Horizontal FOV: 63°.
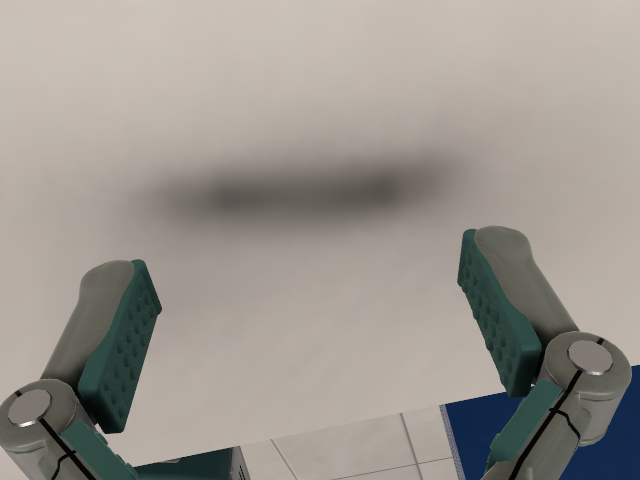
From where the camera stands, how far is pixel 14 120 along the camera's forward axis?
5.21 inches

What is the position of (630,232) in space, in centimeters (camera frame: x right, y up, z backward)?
(9.9, 0.2, -16.7)

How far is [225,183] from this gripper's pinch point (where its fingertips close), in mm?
42

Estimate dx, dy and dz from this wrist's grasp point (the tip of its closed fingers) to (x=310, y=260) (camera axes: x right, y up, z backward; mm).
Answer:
(0, 0, -47)

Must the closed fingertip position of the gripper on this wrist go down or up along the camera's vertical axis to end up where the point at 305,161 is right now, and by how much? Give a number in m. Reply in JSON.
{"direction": "up", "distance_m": 0.028}

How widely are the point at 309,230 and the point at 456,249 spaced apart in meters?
0.048

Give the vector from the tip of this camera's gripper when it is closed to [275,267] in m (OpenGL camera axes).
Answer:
(-0.011, -0.003, -0.048)

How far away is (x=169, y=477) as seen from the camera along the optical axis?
0.480 meters

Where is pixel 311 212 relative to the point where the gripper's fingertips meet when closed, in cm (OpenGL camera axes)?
(0.1, 1.4, -3.5)

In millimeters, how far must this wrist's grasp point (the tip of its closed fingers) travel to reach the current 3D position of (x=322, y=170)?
37

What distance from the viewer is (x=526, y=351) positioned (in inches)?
3.50

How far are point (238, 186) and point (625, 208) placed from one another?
0.118 meters

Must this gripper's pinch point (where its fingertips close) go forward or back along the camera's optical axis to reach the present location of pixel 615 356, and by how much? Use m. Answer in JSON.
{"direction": "back", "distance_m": 0.035}

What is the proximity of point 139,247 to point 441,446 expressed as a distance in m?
2.141

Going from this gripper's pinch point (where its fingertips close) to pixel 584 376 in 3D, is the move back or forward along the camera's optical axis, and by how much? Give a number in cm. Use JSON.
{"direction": "back", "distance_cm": 3.8}

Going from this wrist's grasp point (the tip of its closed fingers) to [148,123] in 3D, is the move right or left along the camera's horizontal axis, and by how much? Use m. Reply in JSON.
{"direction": "left", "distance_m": 0.041}

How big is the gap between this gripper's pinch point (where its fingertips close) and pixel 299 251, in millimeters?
45

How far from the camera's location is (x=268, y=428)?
0.740 ft

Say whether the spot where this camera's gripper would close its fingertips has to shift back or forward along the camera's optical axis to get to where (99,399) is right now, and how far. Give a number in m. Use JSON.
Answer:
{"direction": "back", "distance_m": 0.029}

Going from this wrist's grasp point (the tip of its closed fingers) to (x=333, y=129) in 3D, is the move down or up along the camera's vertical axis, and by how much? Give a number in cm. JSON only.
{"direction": "up", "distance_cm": 3.6}
